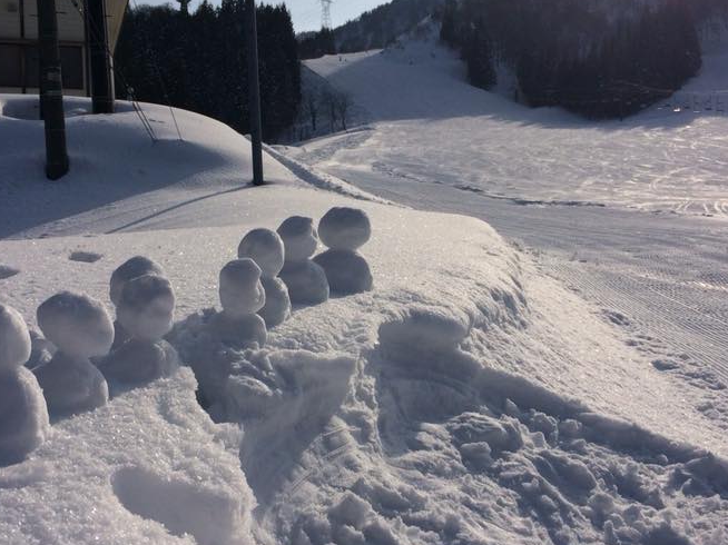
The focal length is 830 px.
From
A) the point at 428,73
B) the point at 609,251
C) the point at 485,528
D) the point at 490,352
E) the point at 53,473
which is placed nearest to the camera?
the point at 53,473

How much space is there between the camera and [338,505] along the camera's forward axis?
334 cm

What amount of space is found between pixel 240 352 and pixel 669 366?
3988 millimetres

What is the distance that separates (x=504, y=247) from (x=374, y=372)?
197 inches

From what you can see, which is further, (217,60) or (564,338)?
(217,60)

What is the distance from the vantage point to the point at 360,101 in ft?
172

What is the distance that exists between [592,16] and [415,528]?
6962cm

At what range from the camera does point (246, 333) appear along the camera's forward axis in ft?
12.8

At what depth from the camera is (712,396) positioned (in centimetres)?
575

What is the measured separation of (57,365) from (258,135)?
1003 cm

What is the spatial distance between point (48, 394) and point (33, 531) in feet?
2.58

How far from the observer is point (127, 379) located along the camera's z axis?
10.8 feet

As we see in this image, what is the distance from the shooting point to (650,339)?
729cm

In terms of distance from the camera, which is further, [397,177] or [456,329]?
[397,177]

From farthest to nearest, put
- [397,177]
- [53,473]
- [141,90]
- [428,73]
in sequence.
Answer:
[428,73] > [141,90] > [397,177] > [53,473]

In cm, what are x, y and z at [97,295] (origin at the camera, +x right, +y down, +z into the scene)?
(-149, 13, 461)

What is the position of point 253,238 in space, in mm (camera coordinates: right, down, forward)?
(-580, -178, 4319)

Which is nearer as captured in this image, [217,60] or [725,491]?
[725,491]

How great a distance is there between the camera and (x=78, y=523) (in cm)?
229

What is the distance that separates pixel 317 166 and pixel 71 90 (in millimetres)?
7779

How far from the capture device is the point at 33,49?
2414 centimetres

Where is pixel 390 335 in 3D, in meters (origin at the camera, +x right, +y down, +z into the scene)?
(0.15, 0.36, 4.74)

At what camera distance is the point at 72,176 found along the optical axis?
486 inches
